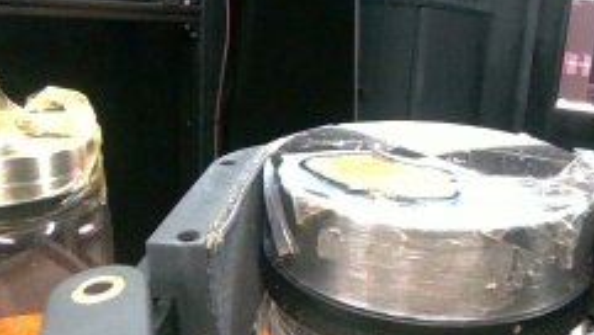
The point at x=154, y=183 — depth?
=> Roughly 1363 mm.
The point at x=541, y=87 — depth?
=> Roughly 2005 mm.
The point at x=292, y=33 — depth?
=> Roughly 1258 mm.
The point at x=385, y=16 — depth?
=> Roughly 1651 mm.
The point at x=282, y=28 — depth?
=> Roughly 1253 mm.
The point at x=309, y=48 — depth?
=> Roughly 1268 mm.
